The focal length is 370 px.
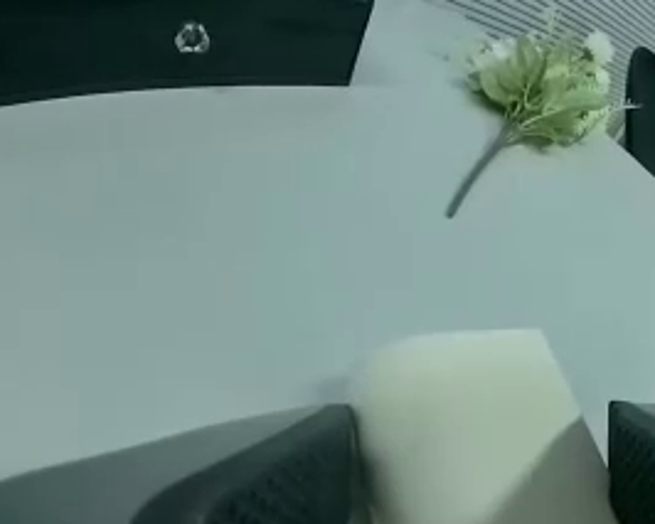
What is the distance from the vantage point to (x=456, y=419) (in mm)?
91

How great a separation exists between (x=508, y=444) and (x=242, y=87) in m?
0.254

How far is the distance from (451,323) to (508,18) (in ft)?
3.248

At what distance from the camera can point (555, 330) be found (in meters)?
0.155

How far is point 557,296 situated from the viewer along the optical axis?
171 millimetres

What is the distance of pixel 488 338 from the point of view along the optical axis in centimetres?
10.1

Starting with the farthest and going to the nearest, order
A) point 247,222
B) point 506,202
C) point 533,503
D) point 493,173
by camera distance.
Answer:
1. point 493,173
2. point 506,202
3. point 247,222
4. point 533,503

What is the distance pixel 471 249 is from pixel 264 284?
0.104 meters

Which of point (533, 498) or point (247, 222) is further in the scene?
point (247, 222)

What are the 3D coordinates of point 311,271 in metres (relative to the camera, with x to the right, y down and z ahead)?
(-0.007, 0.004, 0.160)

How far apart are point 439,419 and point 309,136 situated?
18.2 centimetres

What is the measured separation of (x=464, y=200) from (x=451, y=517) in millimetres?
176

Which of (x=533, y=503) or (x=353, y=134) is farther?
(x=353, y=134)

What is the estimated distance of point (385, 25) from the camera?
1.473 feet

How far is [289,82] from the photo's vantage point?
0.859ft

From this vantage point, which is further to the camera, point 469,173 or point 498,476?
point 469,173

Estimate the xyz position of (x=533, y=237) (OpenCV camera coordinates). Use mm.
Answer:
(122, -14, 202)

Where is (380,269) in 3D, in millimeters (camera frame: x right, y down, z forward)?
(23, 3, 167)

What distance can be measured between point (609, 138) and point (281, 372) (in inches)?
20.14

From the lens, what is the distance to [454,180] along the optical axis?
227mm

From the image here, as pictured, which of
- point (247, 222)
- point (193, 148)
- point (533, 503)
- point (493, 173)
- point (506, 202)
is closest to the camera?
point (533, 503)

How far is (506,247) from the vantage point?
191 millimetres

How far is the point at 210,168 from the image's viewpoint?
0.191 meters
